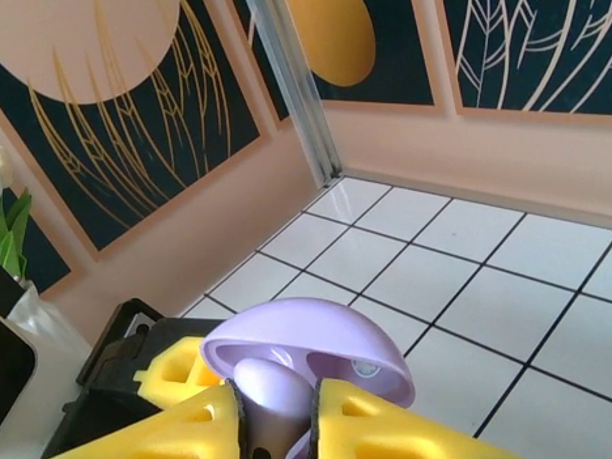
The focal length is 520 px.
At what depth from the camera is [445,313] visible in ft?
1.803

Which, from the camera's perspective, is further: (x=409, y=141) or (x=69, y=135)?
(x=409, y=141)

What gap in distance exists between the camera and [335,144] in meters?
0.879

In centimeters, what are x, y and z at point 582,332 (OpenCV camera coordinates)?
(24.7, 9.3, 48.0)

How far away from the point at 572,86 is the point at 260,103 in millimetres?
432

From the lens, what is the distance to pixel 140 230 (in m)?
0.712

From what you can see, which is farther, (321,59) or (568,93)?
(321,59)

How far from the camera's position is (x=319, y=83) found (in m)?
0.811

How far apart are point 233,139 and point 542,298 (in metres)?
0.477

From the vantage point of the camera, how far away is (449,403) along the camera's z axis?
0.466m

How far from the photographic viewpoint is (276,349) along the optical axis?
106 millimetres

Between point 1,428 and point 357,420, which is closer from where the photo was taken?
point 357,420

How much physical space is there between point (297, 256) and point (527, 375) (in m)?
0.334

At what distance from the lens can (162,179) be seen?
72.0cm

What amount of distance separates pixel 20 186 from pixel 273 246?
34.3 cm

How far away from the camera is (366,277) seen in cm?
63.3

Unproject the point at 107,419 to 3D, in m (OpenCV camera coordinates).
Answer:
(-0.058, 0.056, 0.148)

